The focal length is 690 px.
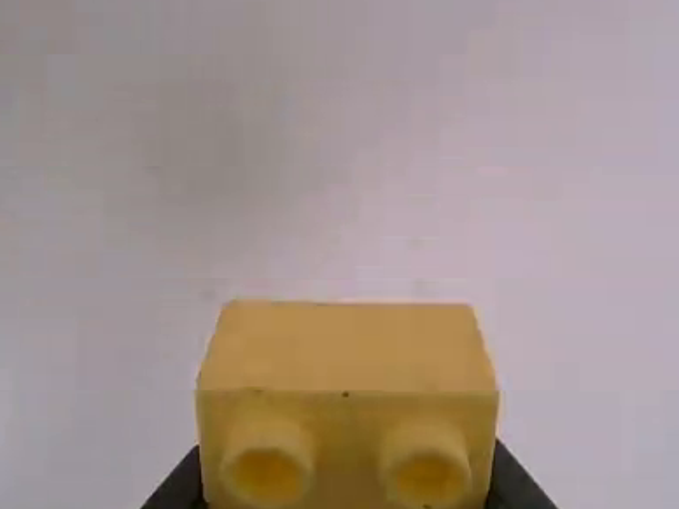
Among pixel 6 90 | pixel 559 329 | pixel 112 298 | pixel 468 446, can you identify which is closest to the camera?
pixel 468 446

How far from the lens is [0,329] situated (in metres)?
0.18

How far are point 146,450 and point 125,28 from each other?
11.6 centimetres

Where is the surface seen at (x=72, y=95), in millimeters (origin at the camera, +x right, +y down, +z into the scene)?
(-65, -39, 165)

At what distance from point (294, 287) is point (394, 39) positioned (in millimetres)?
71

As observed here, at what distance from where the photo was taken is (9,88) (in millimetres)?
162

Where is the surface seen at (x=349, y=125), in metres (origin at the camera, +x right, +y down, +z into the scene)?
(0.002, -0.034, 0.178)

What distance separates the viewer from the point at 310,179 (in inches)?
7.11

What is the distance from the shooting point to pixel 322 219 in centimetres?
18.5

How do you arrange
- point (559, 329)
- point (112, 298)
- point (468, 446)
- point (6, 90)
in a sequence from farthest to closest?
point (559, 329) > point (112, 298) > point (6, 90) > point (468, 446)

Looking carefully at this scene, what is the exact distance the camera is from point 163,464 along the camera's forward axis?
19.9 centimetres

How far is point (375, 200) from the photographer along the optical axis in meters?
0.18

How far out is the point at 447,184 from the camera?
7.37 inches

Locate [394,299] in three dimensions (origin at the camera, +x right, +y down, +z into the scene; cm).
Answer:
(1.6, 1.3, 19.5)

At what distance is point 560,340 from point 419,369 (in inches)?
5.65

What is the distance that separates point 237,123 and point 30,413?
98 mm

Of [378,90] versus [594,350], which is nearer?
[378,90]

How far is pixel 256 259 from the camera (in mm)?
185

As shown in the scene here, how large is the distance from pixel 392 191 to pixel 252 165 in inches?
1.51

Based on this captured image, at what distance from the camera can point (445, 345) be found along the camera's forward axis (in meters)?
0.08

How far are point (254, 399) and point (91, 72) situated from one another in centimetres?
11.9

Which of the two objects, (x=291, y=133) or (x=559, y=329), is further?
(x=559, y=329)

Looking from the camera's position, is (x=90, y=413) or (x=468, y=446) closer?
(x=468, y=446)
